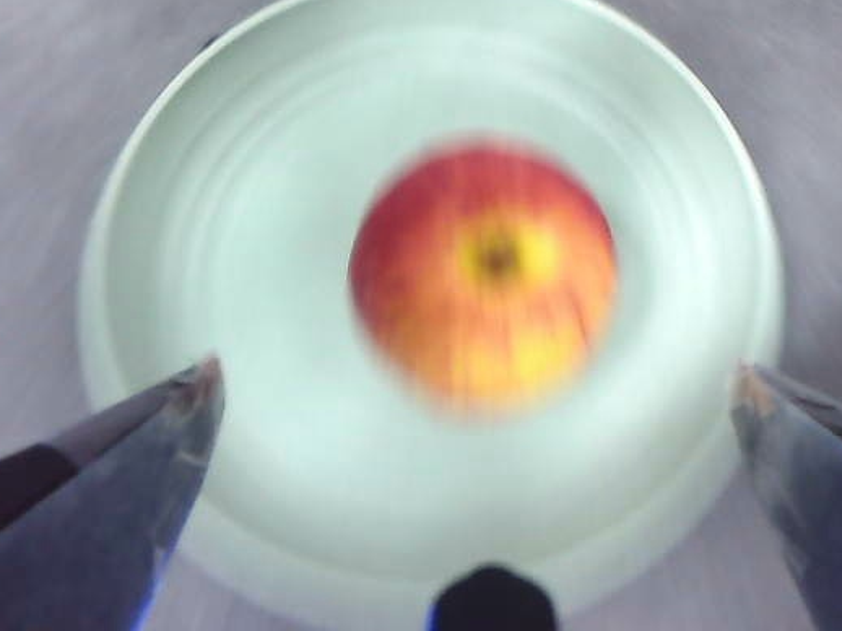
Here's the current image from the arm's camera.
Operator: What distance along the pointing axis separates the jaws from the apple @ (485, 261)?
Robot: About 4.0 cm, forward only.
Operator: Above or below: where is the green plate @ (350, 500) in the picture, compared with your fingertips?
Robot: In the picture, the green plate @ (350, 500) is below the fingertips.
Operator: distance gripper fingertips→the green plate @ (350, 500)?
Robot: About 10.4 cm.
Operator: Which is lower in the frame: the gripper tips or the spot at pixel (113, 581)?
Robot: The spot at pixel (113, 581) is lower in the frame.
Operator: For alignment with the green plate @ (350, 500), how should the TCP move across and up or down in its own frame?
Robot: Go 3.8 cm to the left and 7.8 cm down.
